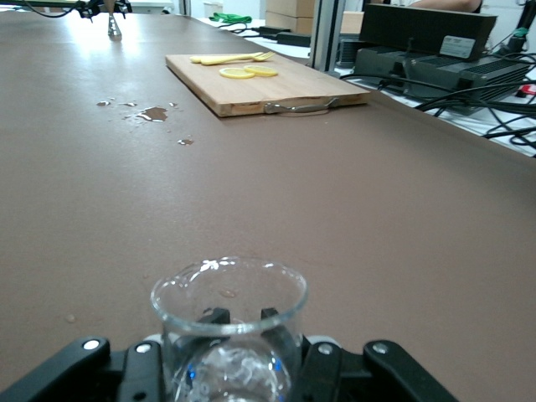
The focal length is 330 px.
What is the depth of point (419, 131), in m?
0.407
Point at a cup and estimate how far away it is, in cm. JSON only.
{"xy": [228, 310], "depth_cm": 14.3}
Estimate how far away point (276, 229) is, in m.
0.225
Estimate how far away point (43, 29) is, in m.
0.937
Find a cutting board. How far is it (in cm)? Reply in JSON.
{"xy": [298, 85], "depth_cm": 49.2}
